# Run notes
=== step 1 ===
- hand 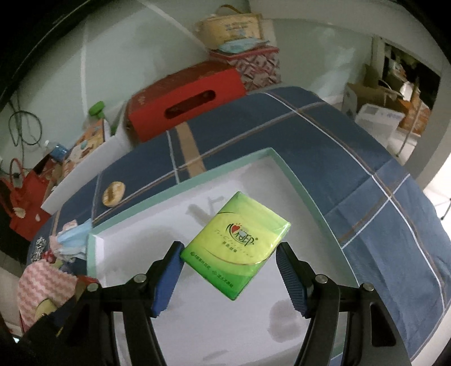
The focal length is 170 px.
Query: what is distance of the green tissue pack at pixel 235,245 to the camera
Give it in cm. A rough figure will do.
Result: 10 cm
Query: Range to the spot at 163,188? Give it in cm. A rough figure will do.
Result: 25 cm
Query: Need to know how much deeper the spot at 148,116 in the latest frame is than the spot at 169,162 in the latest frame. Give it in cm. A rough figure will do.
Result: 11 cm
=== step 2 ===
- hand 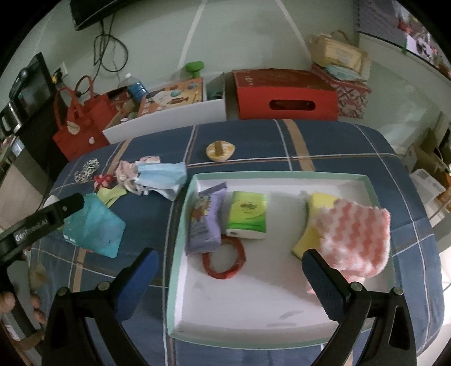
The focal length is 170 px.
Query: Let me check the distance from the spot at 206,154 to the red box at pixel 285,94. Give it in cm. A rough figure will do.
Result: 32 cm
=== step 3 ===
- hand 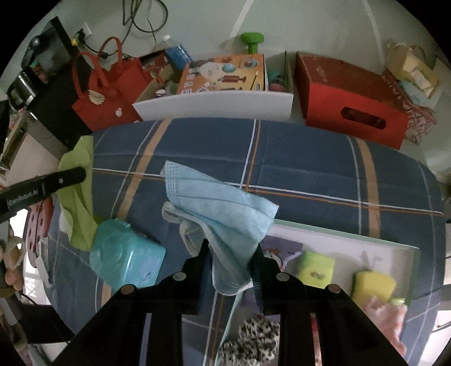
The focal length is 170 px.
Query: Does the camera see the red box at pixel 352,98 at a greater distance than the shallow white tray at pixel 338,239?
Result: Yes
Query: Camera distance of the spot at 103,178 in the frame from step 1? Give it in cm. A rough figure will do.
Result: 32 cm
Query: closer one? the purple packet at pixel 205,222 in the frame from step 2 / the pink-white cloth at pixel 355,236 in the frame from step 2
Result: The pink-white cloth
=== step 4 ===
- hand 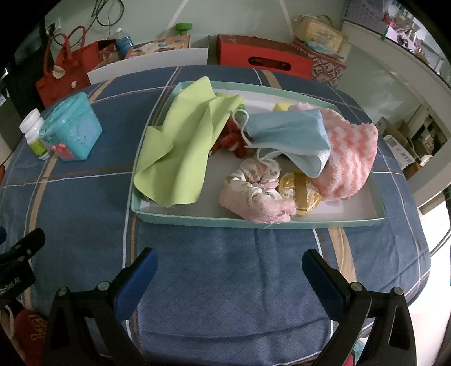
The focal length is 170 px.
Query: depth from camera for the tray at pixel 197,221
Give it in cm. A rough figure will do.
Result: 14 cm
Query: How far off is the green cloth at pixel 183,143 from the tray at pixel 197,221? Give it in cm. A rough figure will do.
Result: 8 cm
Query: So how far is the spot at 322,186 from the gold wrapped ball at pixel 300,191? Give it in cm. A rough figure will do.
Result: 3 cm
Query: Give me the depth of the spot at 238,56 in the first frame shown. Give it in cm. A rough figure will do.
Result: 41 cm
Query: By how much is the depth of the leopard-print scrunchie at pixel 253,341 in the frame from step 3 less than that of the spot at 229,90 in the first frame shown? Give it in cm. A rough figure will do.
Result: 27 cm
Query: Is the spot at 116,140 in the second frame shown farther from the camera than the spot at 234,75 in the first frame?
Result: Yes
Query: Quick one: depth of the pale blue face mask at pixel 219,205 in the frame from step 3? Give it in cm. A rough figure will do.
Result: 11 cm
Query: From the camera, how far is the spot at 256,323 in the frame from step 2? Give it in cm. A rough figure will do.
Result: 17 cm
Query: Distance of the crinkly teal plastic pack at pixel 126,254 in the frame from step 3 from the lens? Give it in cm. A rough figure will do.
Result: 17 cm
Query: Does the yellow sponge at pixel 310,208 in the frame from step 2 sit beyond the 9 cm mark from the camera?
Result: Yes
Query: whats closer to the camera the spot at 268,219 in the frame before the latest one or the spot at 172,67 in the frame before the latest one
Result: The spot at 268,219 in the frame before the latest one
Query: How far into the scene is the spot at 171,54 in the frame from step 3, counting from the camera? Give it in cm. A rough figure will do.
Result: 42 cm
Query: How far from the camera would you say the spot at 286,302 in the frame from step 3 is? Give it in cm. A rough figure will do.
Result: 6 cm
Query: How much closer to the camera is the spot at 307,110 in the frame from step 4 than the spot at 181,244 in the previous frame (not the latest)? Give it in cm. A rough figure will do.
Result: 9 cm
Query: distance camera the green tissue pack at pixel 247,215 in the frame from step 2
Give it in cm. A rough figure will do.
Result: 21 cm
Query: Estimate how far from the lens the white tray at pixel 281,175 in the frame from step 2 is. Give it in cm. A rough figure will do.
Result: 25 cm
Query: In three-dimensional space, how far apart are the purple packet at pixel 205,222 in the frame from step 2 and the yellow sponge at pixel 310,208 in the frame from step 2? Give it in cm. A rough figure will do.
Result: 14 cm
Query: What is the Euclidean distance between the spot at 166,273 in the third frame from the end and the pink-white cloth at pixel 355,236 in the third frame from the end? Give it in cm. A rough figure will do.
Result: 24 cm
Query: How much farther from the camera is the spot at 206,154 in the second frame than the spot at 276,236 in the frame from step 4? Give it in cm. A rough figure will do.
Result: 15 cm
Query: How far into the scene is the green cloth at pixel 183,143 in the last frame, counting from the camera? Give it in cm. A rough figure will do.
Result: 16 cm
